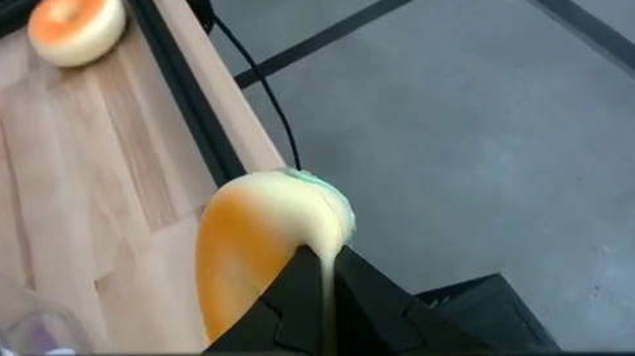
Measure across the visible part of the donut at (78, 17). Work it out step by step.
Real size ≈ 8.1 cm
Edge pixels: (32, 46), (122, 1)
Size in pixels = √((122 - 32)² + (46 - 1)²) = 101 px
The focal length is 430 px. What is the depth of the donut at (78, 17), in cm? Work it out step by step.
Distance from the camera = focal length × real size / size in pixels = 430 × 8.1 / 101 = 34.5 cm
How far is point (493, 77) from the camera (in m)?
1.22
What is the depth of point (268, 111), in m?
1.33
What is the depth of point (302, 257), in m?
0.10
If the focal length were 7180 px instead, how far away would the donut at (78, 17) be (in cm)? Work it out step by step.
Distance from the camera = focal length × real size / size in pixels = 7180 × 8.1 / 101 = 575.8 cm
